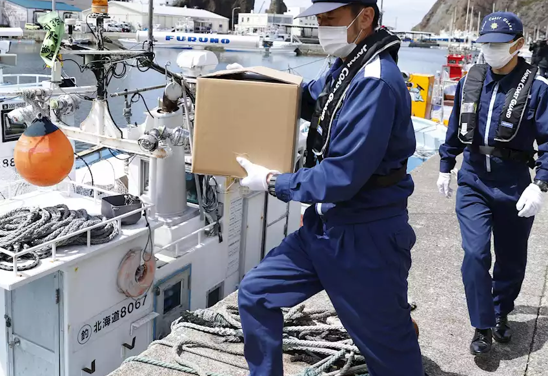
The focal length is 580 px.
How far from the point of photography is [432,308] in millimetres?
4221

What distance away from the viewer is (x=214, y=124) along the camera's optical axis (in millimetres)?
2621

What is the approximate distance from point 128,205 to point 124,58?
1.77 meters

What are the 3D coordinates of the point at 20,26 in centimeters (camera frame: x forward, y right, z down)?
(5910, -2671, -1701)

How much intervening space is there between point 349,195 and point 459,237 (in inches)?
151

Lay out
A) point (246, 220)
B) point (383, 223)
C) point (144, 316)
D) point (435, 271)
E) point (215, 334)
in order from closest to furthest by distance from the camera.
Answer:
1. point (383, 223)
2. point (215, 334)
3. point (435, 271)
4. point (144, 316)
5. point (246, 220)

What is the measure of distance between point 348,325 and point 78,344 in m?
3.86

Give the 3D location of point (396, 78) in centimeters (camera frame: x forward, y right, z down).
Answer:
(231, 49, -44)

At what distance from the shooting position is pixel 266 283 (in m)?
2.54

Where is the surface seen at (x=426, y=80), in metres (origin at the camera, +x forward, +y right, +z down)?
(18.96, 4.96, -3.51)

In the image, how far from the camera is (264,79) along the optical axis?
8.58ft

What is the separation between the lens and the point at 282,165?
257cm

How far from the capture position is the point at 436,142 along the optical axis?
51.1ft

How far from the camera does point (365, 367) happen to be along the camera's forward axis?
128 inches

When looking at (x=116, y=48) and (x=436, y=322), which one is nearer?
(x=436, y=322)

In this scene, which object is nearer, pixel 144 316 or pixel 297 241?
pixel 297 241

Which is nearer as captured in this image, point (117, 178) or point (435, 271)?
point (435, 271)

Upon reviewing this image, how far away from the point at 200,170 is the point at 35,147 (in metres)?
2.11

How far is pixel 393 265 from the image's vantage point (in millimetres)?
2389

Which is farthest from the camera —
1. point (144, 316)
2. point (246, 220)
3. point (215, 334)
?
point (246, 220)

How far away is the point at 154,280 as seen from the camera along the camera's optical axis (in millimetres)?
6305

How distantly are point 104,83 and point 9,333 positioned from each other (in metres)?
2.81

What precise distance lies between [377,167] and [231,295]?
2480mm
